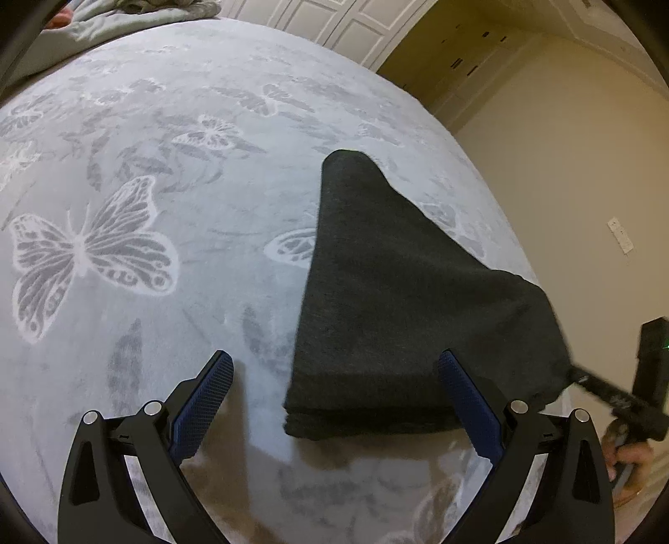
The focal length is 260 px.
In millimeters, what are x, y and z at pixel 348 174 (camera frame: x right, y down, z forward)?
(10, -96, 218)

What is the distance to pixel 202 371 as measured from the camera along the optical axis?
0.090m

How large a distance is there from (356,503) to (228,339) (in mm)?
117

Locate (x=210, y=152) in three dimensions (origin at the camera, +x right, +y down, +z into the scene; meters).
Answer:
(-0.108, -0.110, 0.182)

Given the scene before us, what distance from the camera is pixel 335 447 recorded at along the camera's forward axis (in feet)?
0.393

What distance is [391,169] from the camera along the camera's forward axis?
0.336m

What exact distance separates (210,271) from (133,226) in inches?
2.41

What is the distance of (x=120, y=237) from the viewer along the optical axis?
0.112 metres

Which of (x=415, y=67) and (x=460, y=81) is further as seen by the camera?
(x=415, y=67)

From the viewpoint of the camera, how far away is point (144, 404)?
0.083 meters

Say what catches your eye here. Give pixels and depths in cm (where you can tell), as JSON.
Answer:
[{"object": "dark grey pants", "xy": [388, 301], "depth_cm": 15.7}, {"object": "crumpled grey blanket", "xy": [138, 13]}, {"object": "light butterfly-print bedspread", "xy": [167, 188], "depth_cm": 14.5}]

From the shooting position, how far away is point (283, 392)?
12.4 centimetres

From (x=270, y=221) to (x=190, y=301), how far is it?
8.3cm

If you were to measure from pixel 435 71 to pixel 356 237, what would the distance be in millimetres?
4237

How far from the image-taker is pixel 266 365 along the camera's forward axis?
12.7 centimetres

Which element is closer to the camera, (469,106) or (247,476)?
(247,476)

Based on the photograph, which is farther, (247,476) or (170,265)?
(170,265)

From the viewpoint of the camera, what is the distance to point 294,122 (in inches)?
10.93
